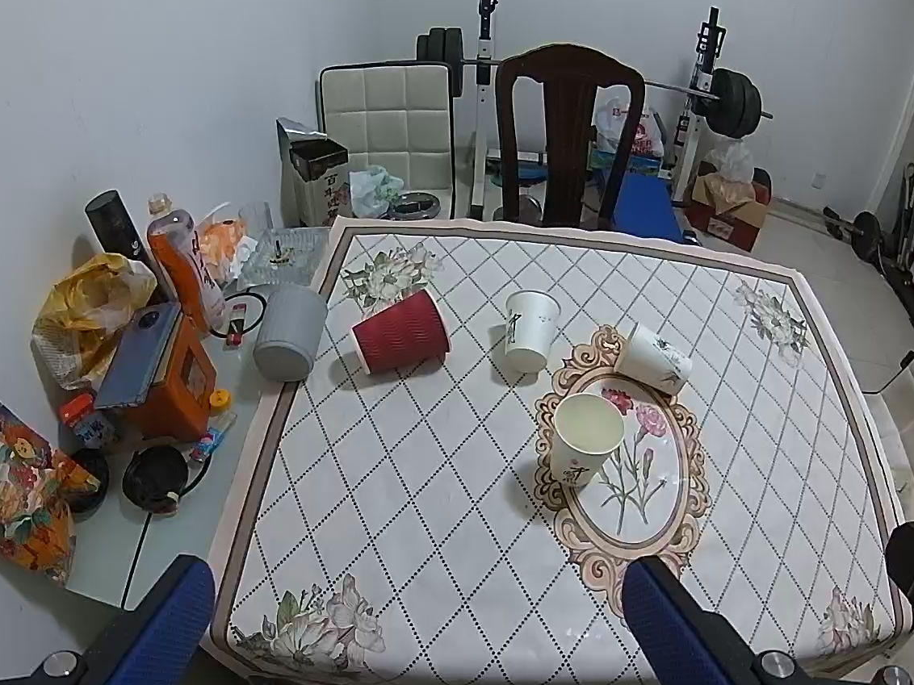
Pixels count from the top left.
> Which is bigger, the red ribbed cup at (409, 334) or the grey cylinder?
grey cylinder
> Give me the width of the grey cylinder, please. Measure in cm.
7.7
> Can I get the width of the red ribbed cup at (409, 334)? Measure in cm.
7.7
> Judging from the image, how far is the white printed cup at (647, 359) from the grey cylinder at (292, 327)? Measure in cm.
44.2
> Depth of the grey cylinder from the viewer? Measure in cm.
59.8
